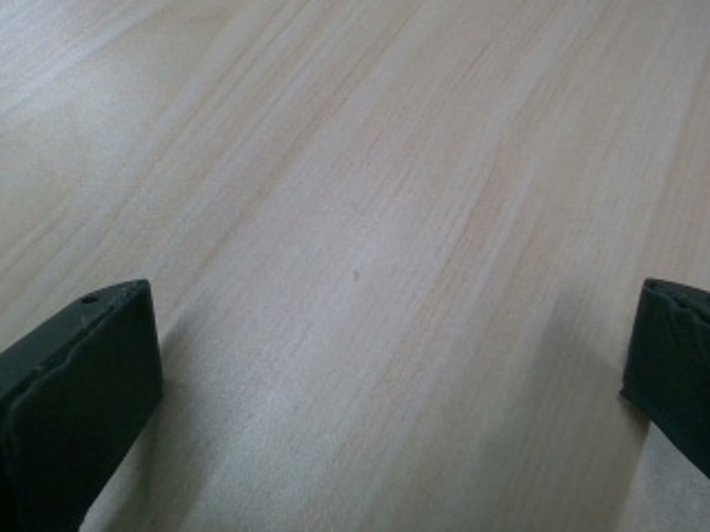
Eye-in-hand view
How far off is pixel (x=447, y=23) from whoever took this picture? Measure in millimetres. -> 149 mm
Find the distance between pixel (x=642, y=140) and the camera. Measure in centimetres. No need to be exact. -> 13 cm
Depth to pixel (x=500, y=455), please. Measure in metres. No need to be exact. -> 0.09 m
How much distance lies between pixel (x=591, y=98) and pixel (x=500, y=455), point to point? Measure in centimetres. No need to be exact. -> 10 cm
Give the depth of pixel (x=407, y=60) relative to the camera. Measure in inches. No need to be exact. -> 6 in
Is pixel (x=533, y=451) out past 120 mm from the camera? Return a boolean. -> false
